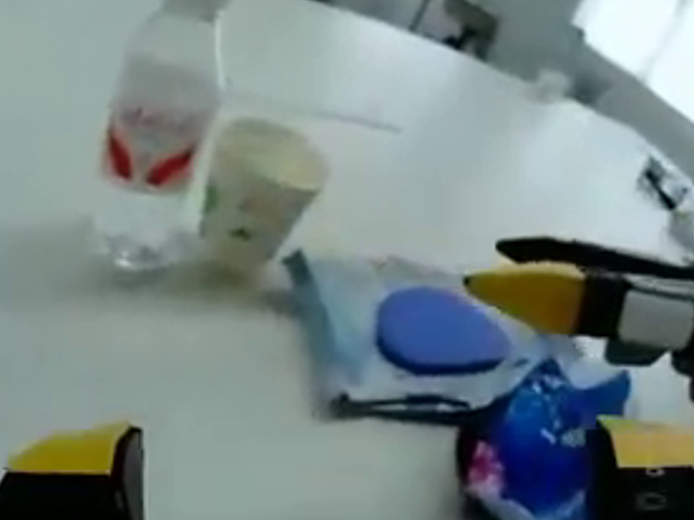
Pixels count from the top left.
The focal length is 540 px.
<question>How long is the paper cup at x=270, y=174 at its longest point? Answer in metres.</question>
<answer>0.094 m.</answer>
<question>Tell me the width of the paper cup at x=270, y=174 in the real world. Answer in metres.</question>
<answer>0.059 m.</answer>
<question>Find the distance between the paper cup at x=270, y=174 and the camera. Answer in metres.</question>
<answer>0.285 m.</answer>
